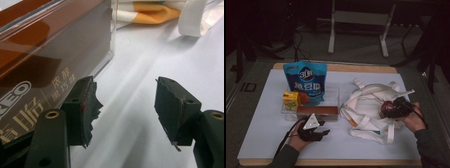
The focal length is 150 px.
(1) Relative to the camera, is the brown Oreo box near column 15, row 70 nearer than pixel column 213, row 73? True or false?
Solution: true
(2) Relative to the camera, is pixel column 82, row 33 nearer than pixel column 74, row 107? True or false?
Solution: false
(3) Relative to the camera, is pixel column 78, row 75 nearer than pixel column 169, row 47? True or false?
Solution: true
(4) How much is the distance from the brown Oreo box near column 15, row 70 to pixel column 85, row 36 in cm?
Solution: 5.2 cm
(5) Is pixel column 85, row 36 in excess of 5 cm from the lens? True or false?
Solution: true
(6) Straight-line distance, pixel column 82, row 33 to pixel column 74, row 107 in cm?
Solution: 5.6 cm
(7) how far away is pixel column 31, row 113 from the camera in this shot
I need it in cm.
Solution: 9.1 cm
